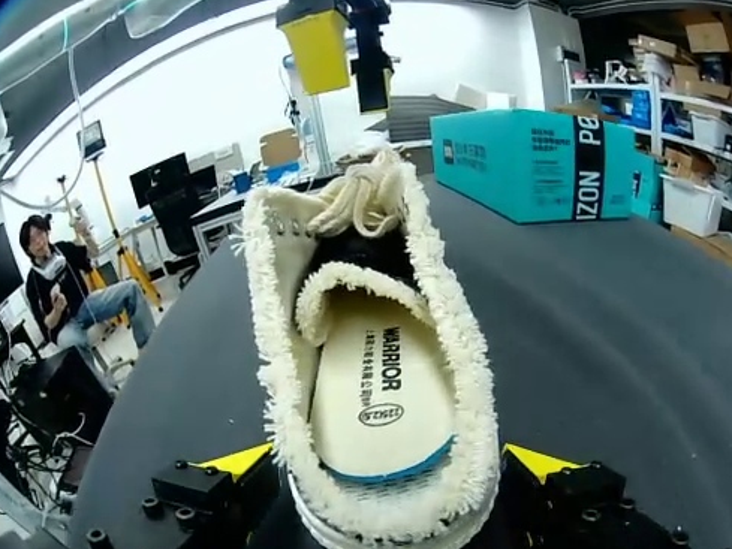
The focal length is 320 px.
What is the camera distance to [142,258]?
116.54 inches

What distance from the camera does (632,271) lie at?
0.738 ft

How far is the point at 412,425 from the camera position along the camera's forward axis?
0.285 ft

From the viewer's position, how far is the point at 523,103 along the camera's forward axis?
2.784 meters

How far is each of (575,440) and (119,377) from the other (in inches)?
91.28

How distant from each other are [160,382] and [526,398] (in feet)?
0.793

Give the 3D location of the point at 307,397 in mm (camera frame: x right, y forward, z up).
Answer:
(-22, 109, -45)

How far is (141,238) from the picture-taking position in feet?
9.458

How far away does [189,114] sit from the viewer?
8.373 feet

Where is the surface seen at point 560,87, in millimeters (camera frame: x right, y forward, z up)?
(2076, 2584, 2233)

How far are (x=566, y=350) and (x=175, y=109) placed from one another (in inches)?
142.68

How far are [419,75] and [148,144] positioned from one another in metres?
2.820

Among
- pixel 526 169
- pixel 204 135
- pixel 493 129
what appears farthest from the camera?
pixel 204 135

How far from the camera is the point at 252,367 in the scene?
0.624ft

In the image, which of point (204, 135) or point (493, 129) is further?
point (204, 135)

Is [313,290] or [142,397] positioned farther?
[142,397]

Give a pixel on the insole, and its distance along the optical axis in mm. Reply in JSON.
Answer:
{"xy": [379, 398], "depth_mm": 101}

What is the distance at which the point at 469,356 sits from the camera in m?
0.075

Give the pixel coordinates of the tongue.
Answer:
(346, 284)
